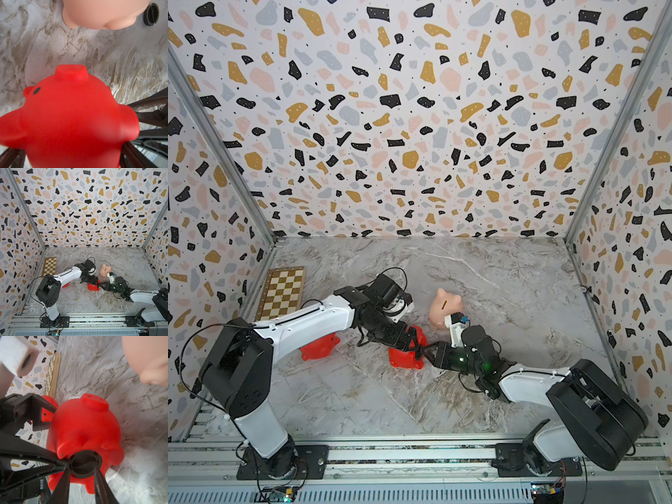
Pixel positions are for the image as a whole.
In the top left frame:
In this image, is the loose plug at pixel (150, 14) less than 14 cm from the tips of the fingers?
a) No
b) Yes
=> a) No
